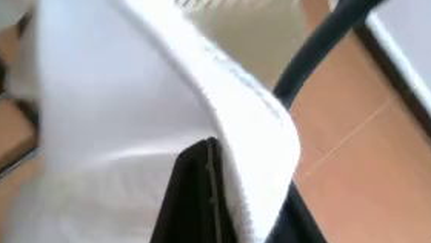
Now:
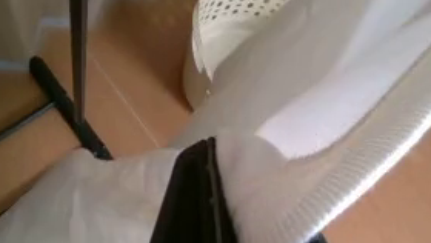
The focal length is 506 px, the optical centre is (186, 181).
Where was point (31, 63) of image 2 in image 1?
out of view
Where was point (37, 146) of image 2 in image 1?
out of view
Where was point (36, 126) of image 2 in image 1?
out of view
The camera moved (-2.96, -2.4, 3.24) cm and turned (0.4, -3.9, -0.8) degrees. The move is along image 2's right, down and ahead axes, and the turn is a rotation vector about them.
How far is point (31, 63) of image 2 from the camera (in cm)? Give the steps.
Match in image 1: out of view, so can't triangulate
Estimated depth ≈ 127.3 cm
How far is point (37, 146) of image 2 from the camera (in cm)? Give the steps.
Match in image 1: out of view, so can't triangulate
Estimated depth ≈ 126.5 cm
